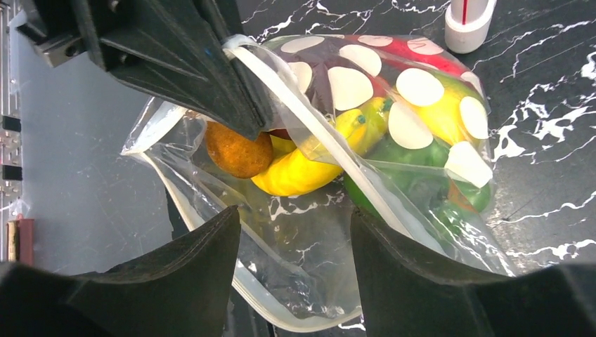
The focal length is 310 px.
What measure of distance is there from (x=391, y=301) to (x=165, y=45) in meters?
0.134

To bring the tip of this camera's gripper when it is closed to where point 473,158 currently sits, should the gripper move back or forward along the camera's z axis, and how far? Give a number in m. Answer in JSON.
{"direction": "forward", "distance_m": 0.020}

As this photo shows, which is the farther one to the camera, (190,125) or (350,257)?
(350,257)

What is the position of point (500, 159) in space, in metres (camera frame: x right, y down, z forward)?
(0.174, -0.010, 0.260)

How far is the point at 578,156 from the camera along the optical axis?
237 millimetres

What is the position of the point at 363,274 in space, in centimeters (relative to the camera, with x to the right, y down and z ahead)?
(2.5, 4.0, 11.8)

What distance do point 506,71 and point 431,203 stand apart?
0.595ft

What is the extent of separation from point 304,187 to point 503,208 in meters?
0.175

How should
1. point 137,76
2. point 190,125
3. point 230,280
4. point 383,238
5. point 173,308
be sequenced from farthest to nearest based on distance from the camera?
point 190,125, point 137,76, point 230,280, point 383,238, point 173,308

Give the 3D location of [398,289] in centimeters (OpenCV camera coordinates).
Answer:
(2.6, 3.1, 7.8)

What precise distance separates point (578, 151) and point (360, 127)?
203 mm

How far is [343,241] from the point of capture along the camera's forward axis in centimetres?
31.0

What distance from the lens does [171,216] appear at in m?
0.413

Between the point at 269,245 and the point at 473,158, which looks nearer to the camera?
the point at 473,158

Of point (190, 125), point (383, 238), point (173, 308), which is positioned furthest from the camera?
point (190, 125)

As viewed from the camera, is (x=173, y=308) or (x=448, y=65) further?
(x=448, y=65)

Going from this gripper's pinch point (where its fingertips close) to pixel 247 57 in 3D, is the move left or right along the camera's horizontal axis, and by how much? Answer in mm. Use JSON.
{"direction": "left", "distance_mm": 19}

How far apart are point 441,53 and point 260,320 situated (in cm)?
32.1

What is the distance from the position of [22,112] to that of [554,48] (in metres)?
0.888

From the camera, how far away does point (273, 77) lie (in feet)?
0.398

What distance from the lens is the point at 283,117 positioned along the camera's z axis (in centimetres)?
14.9

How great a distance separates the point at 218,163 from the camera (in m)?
0.215

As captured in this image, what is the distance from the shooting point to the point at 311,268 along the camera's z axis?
0.321 metres

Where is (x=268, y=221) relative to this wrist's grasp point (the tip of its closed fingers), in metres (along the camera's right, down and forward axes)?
(-0.032, 0.038, 0.201)

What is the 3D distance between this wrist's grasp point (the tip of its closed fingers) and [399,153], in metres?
0.065

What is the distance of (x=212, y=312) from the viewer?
10.0cm

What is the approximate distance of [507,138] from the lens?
259 millimetres
